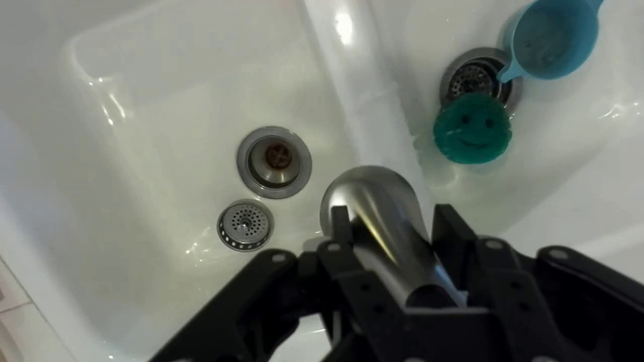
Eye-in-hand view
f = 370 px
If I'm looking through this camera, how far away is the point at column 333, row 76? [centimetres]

It's about 35.6 centimetres away.

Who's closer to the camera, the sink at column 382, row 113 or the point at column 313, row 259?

It looks like the point at column 313, row 259 is nearer.

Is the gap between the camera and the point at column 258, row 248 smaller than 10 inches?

no

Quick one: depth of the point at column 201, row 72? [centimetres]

Roughly 51.2 centimetres.

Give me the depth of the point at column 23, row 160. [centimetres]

I'd say 42.1 centimetres.

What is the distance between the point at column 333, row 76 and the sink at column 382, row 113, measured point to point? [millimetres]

It's about 60 millimetres.

